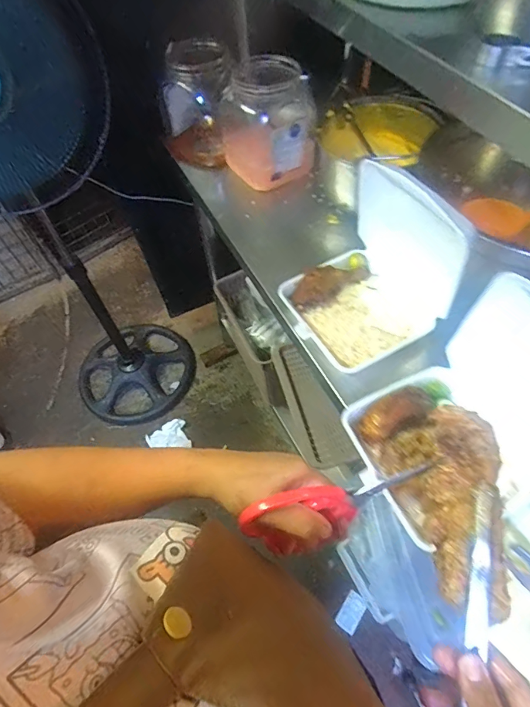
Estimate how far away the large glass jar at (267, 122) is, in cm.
76.6
